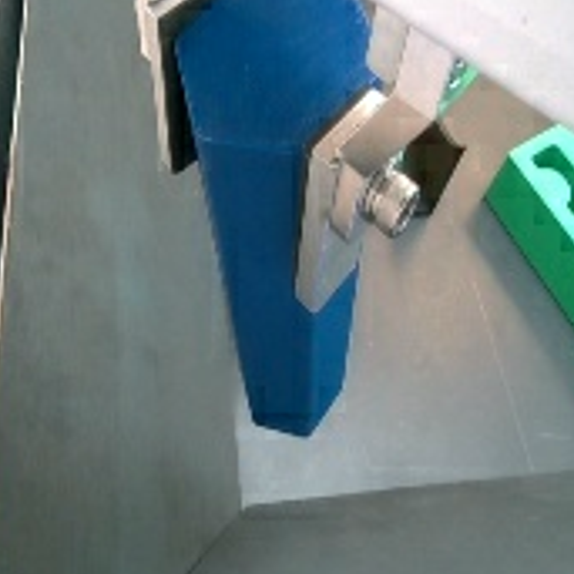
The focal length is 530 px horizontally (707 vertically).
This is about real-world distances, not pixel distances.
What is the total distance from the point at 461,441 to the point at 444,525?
0.091 m

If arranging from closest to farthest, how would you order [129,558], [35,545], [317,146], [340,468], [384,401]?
[317,146], [35,545], [129,558], [340,468], [384,401]

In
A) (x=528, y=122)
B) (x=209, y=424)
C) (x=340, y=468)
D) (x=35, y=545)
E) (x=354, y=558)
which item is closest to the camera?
(x=35, y=545)

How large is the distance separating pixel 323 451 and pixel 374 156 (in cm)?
34.5

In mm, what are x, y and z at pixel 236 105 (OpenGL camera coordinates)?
(-12, 31, -119)

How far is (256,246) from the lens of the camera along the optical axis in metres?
0.138

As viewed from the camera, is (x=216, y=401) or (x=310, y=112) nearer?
(x=310, y=112)

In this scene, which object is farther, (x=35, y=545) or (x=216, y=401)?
(x=216, y=401)

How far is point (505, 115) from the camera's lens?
640 millimetres

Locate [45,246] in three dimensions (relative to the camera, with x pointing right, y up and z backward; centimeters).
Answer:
(-14.6, 1.9, -30.4)

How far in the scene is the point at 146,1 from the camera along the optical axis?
0.125 metres

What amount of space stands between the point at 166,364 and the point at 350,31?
268 millimetres

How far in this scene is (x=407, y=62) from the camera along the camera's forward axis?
0.316ft

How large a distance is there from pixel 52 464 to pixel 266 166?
21.0 cm

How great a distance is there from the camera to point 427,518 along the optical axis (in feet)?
1.267

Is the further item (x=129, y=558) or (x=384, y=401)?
(x=384, y=401)

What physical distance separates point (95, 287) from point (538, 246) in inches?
16.68

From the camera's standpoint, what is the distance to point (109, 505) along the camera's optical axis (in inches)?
11.28

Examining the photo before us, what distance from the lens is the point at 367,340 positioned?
0.479m

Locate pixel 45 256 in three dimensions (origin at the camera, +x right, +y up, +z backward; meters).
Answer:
(-0.145, 0.014, -0.302)

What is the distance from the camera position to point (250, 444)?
16.31 inches

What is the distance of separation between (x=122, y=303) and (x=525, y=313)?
38.3cm

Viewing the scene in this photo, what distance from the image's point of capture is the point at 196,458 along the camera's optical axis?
1.184ft
